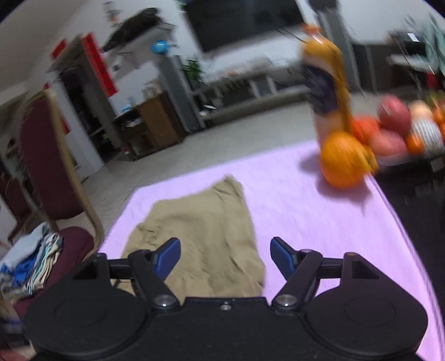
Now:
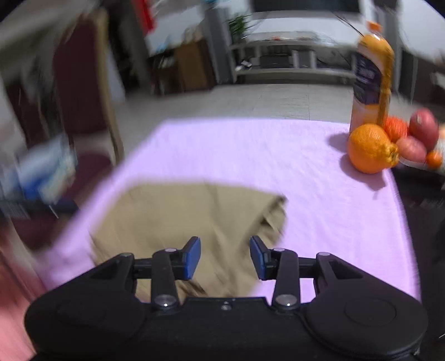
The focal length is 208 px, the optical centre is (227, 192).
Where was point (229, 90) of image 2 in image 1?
[200, 137]
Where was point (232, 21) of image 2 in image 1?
[186, 67]
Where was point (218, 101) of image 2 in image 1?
[191, 151]
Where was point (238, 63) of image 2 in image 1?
[202, 107]
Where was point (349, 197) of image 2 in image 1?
[334, 221]
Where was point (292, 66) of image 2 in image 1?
[253, 97]
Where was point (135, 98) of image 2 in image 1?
[113, 164]
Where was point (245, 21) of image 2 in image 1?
[198, 64]
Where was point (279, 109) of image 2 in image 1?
[251, 144]
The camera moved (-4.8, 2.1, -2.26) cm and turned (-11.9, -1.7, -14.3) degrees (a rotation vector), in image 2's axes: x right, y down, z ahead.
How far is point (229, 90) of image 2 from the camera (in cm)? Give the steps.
Same point in image 1: (200, 137)
Lens distortion: too large to triangulate
Estimated depth ~ 209.2 cm
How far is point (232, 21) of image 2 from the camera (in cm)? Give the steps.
Same point in image 1: (186, 67)
Lens distortion: too large to triangulate
Estimated depth ~ 172.4 cm
